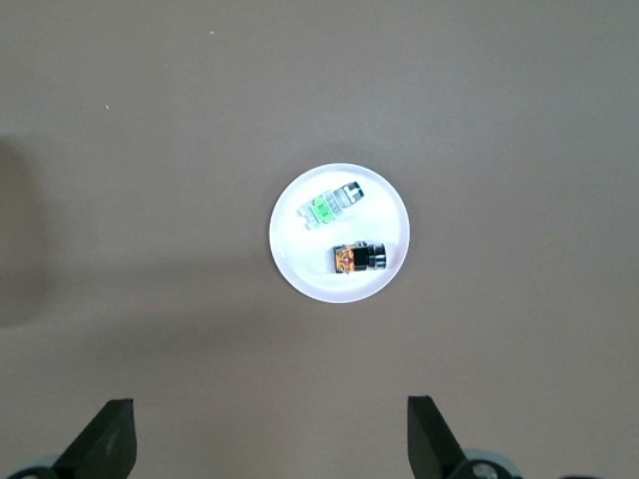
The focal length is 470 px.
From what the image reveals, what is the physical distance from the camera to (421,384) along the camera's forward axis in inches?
25.92

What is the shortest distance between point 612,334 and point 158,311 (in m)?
0.63

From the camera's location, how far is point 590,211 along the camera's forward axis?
2.105ft

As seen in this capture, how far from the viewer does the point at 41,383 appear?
62.9cm

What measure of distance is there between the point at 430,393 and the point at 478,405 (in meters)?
0.07

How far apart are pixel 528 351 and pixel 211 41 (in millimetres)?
602

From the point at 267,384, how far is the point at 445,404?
25.3 centimetres

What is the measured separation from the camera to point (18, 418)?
633 millimetres

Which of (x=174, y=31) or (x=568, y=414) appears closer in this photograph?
(x=174, y=31)

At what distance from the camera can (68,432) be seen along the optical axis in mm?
640

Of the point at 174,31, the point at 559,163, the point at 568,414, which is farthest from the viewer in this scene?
the point at 568,414

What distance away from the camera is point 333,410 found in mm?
656

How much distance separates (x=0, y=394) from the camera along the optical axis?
2.061 feet

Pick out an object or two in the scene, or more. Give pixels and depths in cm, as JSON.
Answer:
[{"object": "pink plate", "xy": [291, 268], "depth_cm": 62.3}]

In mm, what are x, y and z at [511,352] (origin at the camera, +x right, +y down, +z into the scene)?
(269, 159, 660)

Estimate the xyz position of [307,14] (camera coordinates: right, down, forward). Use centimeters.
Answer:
(-1.6, -28.9, 59.2)

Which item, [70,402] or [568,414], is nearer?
[70,402]

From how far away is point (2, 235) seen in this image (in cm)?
60.3
